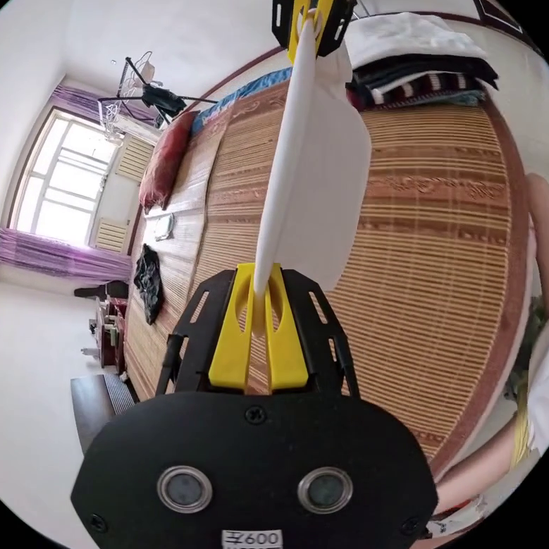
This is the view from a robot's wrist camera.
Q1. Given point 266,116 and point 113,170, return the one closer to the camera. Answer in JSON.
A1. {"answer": "point 266,116"}

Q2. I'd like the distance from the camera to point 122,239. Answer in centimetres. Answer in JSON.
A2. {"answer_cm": 366.8}

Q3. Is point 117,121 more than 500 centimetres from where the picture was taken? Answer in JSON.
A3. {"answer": false}

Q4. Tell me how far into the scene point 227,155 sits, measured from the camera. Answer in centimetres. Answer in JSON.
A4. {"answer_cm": 89.8}

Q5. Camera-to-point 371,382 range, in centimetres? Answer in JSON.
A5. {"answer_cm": 45.9}

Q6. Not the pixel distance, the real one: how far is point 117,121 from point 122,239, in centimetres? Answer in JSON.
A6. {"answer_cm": 257.3}

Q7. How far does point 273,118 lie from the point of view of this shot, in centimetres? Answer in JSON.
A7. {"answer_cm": 73.9}

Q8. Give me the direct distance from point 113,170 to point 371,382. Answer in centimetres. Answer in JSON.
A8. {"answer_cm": 529.1}

